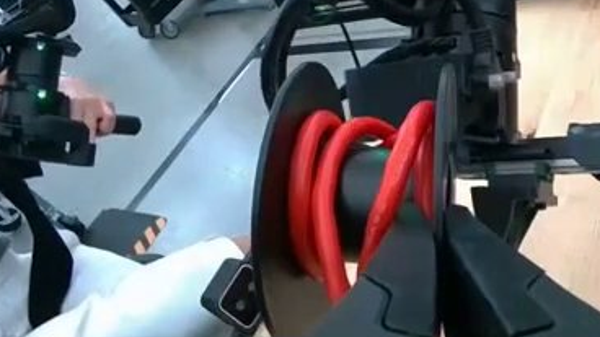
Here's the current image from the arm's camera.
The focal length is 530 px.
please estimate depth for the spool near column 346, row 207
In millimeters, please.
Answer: I'd say 109 millimeters.
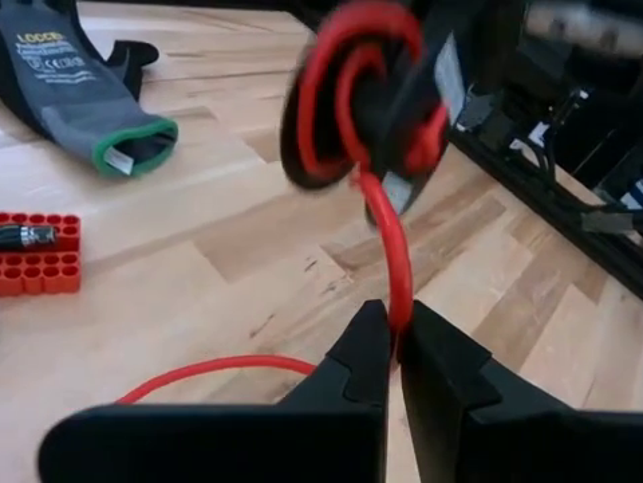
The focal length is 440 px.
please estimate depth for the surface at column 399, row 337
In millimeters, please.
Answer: I'd say 87 millimeters.
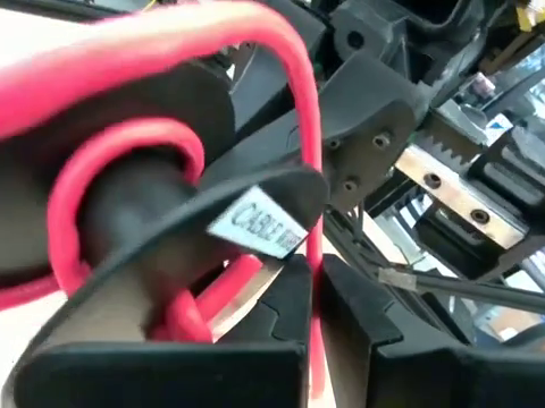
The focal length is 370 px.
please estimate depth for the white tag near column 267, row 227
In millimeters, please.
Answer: I'd say 69 millimeters.
